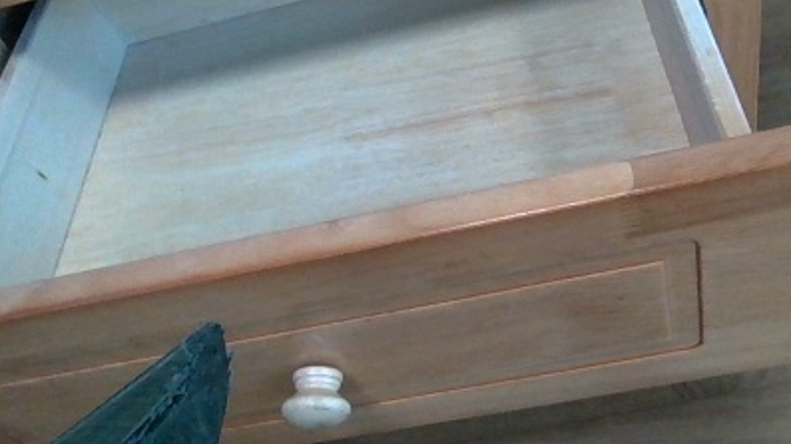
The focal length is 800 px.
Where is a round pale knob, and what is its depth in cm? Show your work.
Position in the image: (311, 397)
Opposite edges: (316, 365), (316, 429)
Span in the image = 429 - 365 = 64 px
True span ≈ 2.2 cm
Distance = focal length · true span / span in the image = 800 · 2.2 / 64 = 27.5 cm
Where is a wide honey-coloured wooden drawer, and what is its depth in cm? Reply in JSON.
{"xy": [493, 309], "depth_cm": 27.0}
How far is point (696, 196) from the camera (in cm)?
23.1
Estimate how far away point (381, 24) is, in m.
0.475
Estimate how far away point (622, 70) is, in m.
0.402
